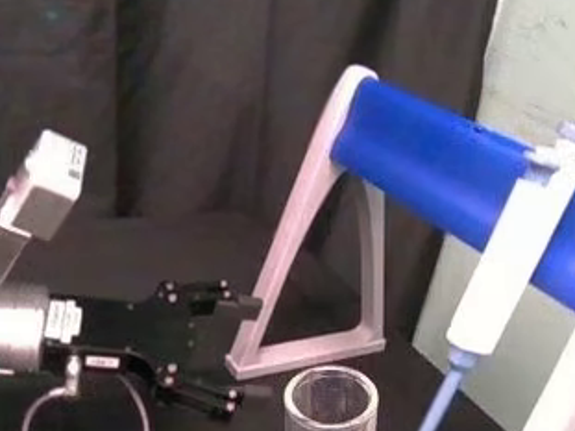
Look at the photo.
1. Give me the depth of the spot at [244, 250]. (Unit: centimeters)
88.7 centimeters.
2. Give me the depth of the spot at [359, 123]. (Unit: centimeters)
56.9 centimeters.
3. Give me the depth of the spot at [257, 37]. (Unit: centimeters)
90.5 centimeters.
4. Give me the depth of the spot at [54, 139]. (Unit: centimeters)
37.8 centimeters.
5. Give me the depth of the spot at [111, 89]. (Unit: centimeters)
85.3 centimeters.
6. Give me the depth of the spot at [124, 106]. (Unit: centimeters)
88.1 centimeters.
